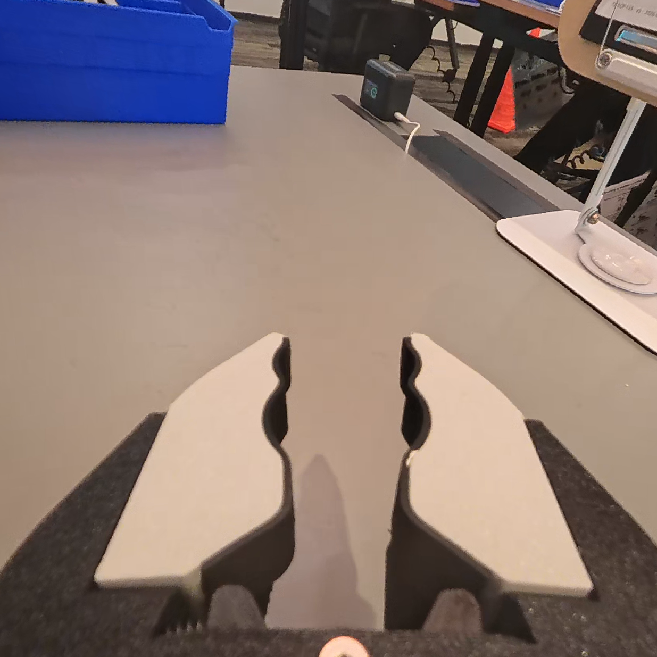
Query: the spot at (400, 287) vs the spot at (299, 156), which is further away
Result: the spot at (299, 156)
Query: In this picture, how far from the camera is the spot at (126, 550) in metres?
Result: 0.063 m
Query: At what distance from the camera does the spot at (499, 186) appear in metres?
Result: 0.557 m
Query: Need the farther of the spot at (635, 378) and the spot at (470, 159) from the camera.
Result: the spot at (470, 159)
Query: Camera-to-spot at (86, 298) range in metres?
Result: 0.289 m
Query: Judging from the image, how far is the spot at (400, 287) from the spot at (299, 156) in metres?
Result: 0.248 m
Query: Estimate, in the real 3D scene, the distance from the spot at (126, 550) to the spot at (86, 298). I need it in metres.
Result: 0.263 m
